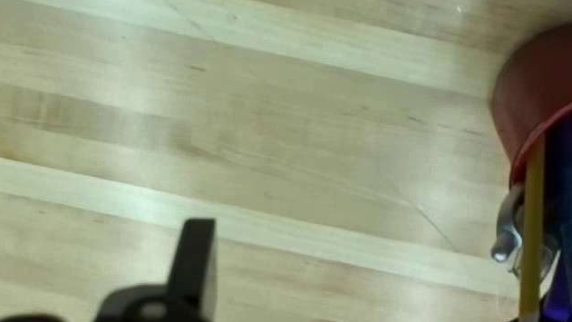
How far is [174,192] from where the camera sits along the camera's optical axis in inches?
16.39

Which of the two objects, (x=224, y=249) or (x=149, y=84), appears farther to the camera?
(x=224, y=249)

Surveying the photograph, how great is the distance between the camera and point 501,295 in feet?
1.444

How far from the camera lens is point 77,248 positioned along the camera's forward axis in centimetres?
44.7

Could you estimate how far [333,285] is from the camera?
0.447 meters

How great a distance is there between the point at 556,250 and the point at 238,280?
0.750 feet

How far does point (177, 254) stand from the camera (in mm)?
133

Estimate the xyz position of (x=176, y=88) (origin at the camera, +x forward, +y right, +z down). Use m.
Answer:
(0.378, -0.062, -0.041)

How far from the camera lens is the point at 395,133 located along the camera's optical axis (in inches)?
15.06

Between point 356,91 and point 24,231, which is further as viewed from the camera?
point 24,231

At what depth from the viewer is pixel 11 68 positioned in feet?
1.242

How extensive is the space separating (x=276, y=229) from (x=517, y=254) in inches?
7.06

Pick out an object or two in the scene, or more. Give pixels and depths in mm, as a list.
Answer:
- yellow pencil (531, 245): 260 mm

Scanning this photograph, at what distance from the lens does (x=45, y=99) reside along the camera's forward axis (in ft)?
1.271

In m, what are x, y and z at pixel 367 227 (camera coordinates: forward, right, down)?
(0.419, 0.051, 0.042)

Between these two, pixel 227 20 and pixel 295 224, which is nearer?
pixel 227 20

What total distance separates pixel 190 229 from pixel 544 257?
18.7 cm

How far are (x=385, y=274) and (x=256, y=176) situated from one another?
112 millimetres
